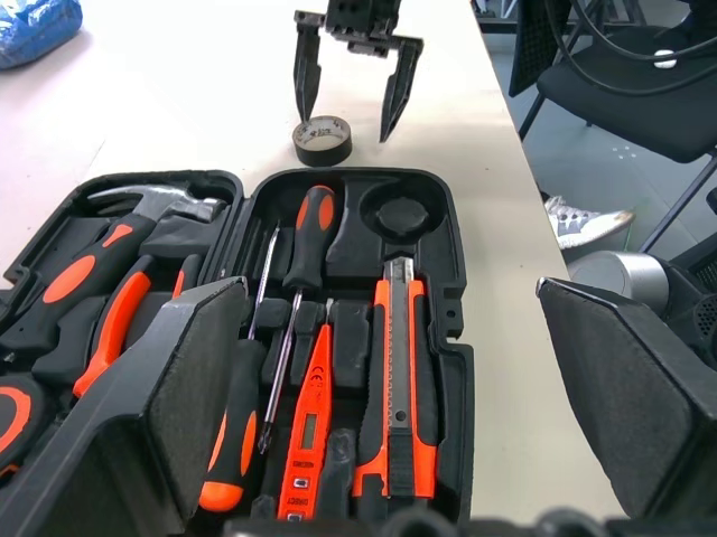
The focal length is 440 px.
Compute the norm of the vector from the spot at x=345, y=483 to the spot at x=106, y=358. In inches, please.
roughly 5.6 inches
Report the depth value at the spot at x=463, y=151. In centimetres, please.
roughly 36.2 centimetres
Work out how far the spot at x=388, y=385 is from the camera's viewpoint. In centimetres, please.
roughly 21.6 centimetres
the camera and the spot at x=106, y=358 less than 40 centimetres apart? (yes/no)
yes
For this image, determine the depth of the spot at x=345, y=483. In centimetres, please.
roughly 19.0 centimetres
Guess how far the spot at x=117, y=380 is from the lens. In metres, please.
roughly 0.063 metres
